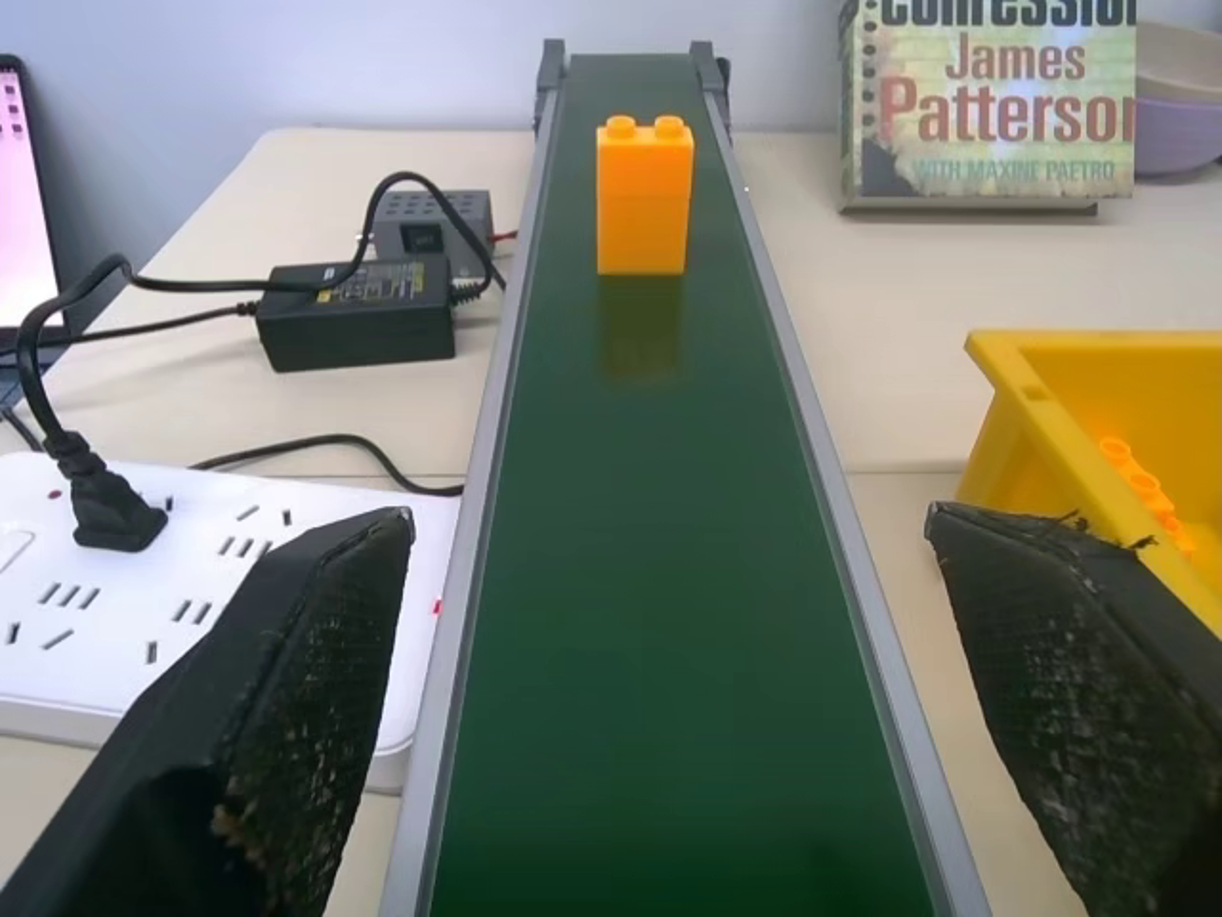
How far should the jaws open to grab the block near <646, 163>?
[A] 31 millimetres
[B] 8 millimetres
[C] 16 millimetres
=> A
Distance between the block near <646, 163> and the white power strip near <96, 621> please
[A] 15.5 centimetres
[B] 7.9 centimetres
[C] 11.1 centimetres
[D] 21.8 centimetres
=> D
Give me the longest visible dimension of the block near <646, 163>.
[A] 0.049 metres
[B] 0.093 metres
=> A
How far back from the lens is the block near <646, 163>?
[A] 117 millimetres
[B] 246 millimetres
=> B
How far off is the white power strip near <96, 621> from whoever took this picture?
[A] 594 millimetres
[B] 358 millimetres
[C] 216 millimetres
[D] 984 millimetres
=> C
